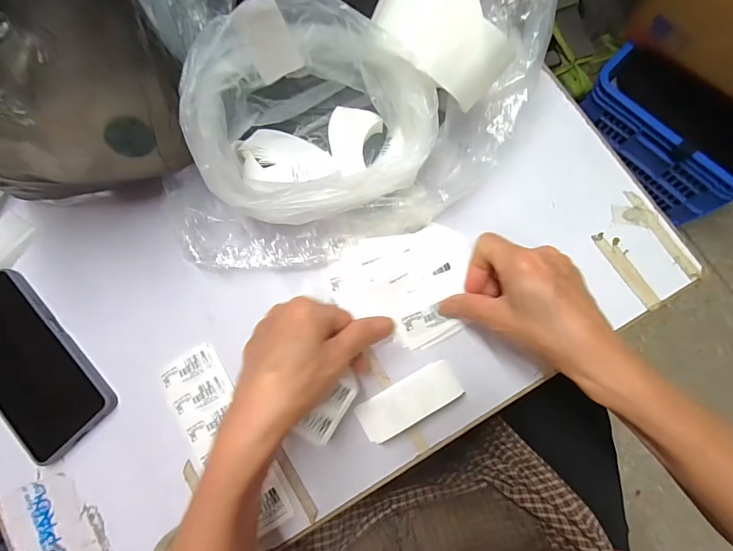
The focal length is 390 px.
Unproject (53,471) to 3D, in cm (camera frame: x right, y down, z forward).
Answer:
(-26.3, 16.6, 32.5)

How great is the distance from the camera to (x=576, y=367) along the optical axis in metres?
0.237

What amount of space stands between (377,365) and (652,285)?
9.54 inches

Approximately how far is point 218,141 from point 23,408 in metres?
0.285

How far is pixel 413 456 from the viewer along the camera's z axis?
306 millimetres

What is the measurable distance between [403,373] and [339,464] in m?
0.091

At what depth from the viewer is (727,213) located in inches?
40.27

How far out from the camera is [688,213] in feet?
2.966

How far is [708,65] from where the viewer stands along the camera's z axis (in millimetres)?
793

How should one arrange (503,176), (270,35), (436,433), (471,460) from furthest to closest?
(471,460), (503,176), (436,433), (270,35)

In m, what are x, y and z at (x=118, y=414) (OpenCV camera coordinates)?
(-0.212, 0.119, 0.331)

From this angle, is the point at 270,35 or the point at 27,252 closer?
the point at 270,35

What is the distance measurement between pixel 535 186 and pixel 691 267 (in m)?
0.144

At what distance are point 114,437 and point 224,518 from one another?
179 mm

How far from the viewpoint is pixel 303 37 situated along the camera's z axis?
26.3cm

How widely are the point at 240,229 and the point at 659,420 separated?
0.327 metres

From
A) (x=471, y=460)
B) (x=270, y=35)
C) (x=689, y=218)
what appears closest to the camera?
(x=270, y=35)

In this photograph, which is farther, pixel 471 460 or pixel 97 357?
pixel 471 460

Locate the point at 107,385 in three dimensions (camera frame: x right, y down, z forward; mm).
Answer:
(-223, 95, 335)

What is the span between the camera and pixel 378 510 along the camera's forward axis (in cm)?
36.5

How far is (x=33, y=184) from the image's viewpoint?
301mm

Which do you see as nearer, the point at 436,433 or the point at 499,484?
the point at 436,433

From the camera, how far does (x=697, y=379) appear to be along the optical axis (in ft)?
3.200
